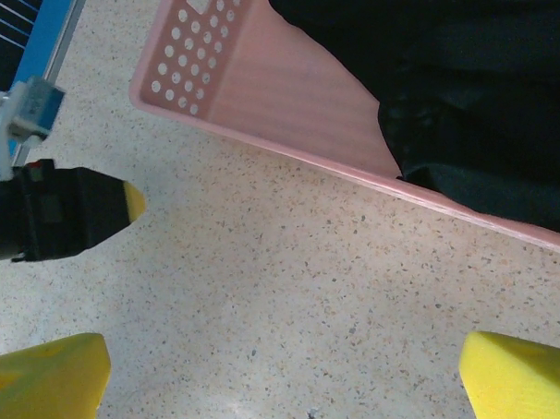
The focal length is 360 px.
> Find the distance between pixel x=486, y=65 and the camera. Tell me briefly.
17.2 cm.
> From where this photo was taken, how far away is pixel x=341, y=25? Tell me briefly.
Depth: 25.3 cm.
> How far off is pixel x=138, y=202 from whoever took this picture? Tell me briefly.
That's 29.6 cm.
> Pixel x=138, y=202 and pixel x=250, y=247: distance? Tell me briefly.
Straight line: 10.0 cm.
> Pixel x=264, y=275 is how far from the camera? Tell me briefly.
About 30.1 cm.
